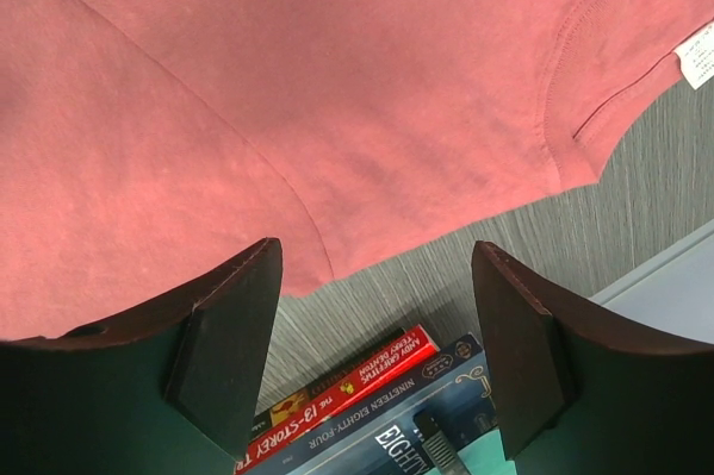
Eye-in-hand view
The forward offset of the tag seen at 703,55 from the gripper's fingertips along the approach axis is 13.9 centimeters.
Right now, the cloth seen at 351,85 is 8.2 centimeters from the gripper tips.
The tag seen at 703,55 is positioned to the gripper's right.
